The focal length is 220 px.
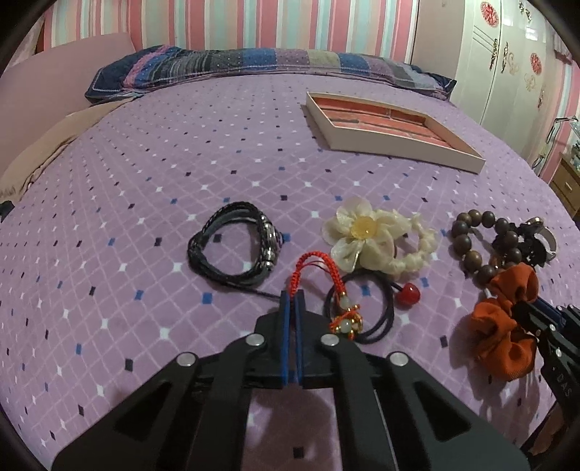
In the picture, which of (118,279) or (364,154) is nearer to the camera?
(118,279)

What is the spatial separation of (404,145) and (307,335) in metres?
0.309

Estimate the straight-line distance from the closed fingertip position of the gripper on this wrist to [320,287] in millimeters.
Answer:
27

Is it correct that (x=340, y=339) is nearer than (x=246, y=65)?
Yes

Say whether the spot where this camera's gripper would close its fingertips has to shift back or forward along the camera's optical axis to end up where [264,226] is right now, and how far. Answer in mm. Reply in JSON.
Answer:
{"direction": "forward", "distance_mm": 27}

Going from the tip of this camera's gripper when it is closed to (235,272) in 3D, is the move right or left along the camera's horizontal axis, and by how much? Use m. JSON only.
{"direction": "left", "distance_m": 0.037}

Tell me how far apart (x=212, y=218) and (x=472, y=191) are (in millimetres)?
361

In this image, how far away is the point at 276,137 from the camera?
0.310 meters

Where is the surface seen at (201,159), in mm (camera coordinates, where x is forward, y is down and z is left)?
(258, -101, 115)

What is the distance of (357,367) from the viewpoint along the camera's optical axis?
0.205 ft

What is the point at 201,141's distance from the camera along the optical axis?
0.986ft

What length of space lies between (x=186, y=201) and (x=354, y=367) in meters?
0.200

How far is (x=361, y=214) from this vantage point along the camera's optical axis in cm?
16.5

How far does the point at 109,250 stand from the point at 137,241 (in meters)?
0.032

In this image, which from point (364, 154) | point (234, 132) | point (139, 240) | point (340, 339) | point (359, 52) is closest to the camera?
point (340, 339)

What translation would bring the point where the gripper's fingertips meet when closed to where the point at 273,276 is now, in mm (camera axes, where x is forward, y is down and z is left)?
(20, -8, 11)

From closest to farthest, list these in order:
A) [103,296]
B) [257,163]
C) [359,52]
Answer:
[103,296] < [257,163] < [359,52]

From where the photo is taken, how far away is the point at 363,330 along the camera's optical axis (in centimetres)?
12.7

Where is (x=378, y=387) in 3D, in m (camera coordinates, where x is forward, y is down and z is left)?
(0.065, 0.056, -0.033)

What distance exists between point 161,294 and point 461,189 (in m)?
0.380

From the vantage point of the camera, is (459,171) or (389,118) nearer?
(459,171)

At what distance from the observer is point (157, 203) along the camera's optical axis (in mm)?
195

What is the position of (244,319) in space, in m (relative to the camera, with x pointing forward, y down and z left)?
(0.129, 0.050, 0.028)

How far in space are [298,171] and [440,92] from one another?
1468 mm

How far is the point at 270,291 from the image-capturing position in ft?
0.470

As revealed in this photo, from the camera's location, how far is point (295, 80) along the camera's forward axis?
697mm

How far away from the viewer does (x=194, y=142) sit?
0.974 ft
